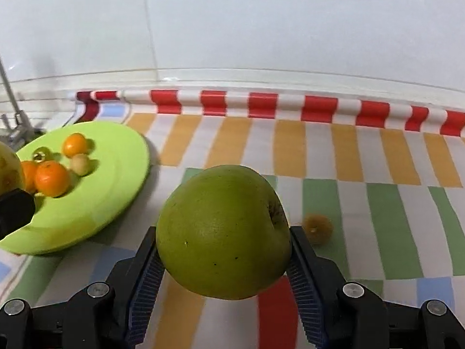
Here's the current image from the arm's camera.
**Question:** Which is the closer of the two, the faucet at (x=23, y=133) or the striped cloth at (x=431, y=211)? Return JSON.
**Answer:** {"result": "striped cloth"}

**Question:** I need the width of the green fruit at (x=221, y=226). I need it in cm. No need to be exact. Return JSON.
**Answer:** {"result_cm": 5}

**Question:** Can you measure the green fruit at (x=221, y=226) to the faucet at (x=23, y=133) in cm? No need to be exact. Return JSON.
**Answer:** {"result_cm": 45}

